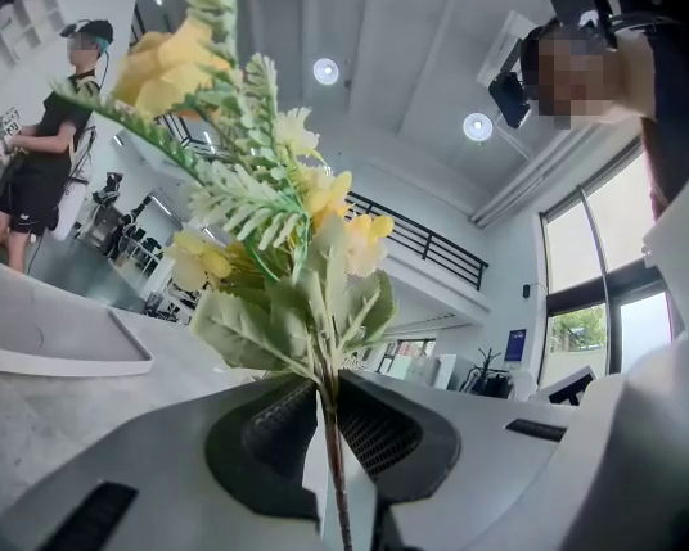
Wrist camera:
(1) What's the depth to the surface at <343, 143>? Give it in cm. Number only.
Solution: 371.2
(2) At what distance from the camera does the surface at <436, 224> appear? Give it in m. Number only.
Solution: 3.344
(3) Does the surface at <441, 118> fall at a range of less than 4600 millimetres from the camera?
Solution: yes
